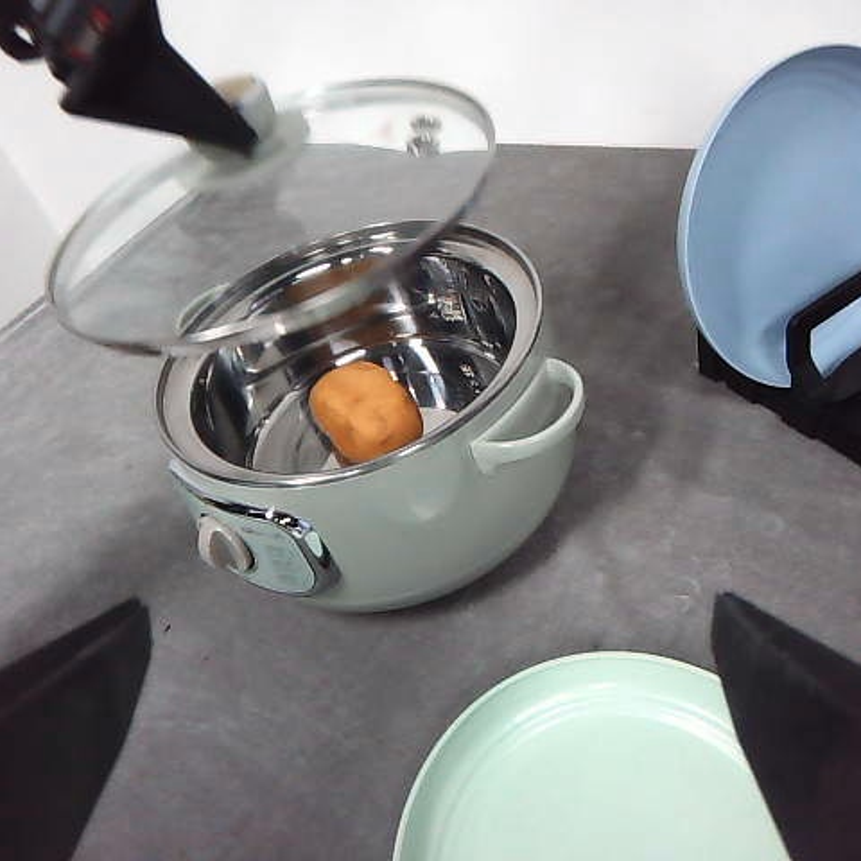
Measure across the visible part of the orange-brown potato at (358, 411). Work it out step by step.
Physical size ≈ 5.8 cm
Endpoints: (324, 429), (404, 389)
Size in the image = √((404 − 324)² + (429 − 389)²) = 89 px
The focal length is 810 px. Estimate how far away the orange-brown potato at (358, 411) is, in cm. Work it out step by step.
Depth = focal length × physical size ÷ size in the image = 810 × 5.8 ÷ 89 = 52.8 cm
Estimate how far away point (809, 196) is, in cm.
51.1
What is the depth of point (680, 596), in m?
0.46
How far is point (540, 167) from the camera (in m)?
0.84
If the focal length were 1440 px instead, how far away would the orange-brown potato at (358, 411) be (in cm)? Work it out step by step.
Depth = focal length × physical size ÷ size in the image = 1440 × 5.8 ÷ 89 = 93.8 cm
